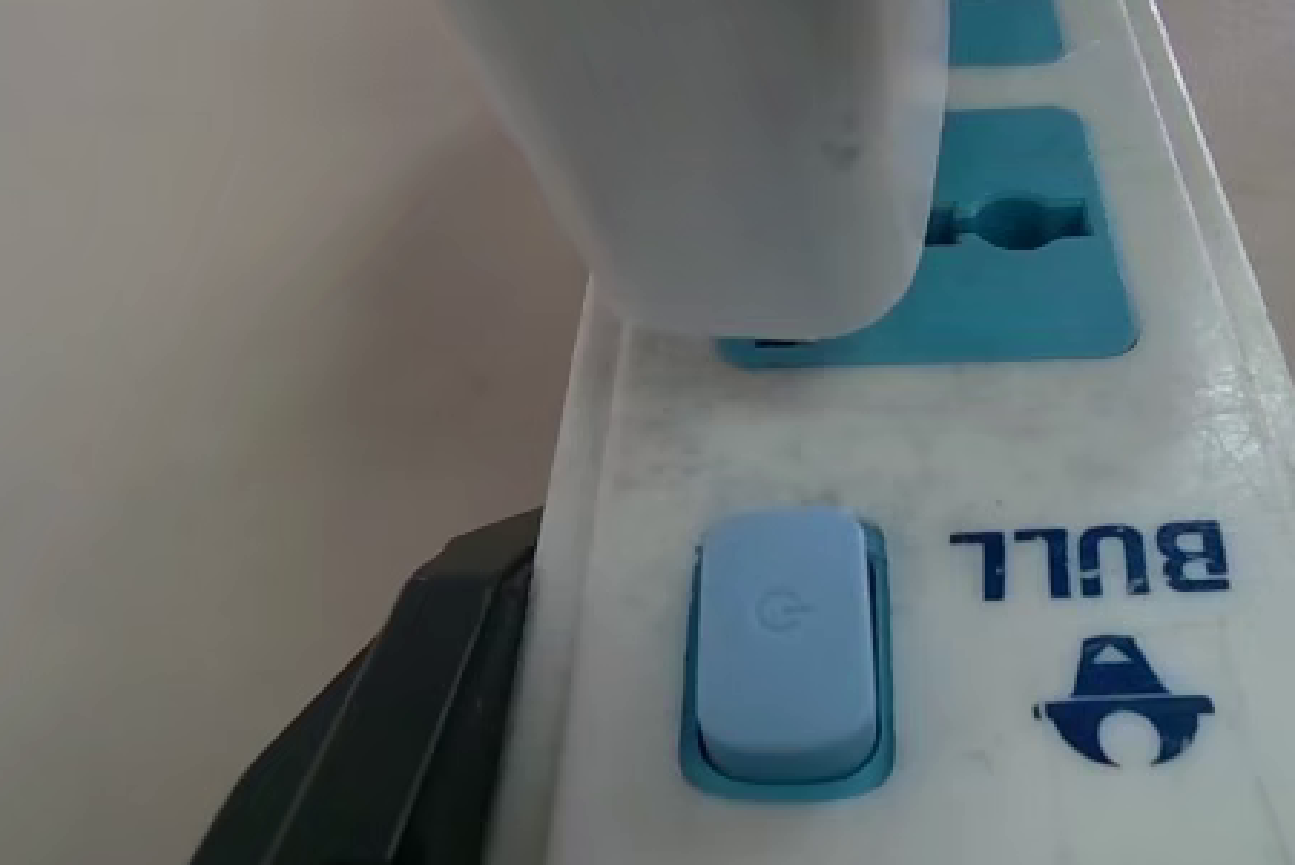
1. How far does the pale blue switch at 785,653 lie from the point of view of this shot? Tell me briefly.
Around 7.0 cm.
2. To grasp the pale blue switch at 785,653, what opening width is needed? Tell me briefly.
About 1.1 cm, judging by the image.
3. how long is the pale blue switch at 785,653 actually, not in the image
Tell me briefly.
Somewhere around 1.8 cm.
